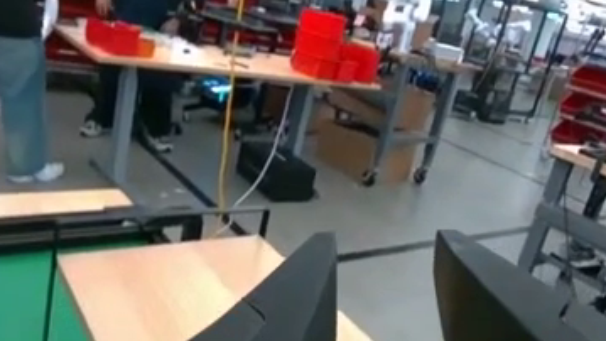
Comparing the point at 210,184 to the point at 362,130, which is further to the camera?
the point at 362,130

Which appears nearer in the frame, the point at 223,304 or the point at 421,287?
the point at 223,304

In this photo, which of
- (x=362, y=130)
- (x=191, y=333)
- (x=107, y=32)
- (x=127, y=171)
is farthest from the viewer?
(x=362, y=130)

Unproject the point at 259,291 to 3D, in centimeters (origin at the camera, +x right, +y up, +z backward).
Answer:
(-0.6, -1.7, -7.8)

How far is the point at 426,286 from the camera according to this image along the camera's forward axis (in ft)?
8.712

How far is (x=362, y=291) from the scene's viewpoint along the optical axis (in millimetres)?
2500

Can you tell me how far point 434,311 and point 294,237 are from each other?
809 mm

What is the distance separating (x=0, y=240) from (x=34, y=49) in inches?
73.99

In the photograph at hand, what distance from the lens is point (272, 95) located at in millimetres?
3802

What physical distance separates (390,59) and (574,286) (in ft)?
5.596

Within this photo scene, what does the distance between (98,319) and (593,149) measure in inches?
94.15

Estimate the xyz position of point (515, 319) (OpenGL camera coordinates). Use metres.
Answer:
(0.027, -0.019, -0.069)

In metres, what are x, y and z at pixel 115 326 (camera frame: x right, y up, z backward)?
(-0.129, -0.108, -0.385)

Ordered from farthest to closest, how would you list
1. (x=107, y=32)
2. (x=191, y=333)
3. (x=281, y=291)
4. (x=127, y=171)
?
1. (x=127, y=171)
2. (x=107, y=32)
3. (x=191, y=333)
4. (x=281, y=291)

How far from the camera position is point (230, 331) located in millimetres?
66

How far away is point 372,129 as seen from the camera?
3769 millimetres

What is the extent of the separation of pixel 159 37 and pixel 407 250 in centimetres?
174.2

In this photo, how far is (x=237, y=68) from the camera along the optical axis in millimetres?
2672

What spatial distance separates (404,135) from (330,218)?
0.968 meters

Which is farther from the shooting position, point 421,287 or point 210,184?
point 210,184

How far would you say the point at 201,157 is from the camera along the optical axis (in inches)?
131.33

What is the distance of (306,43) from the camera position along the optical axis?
299.9 cm

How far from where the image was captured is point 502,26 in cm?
486.6
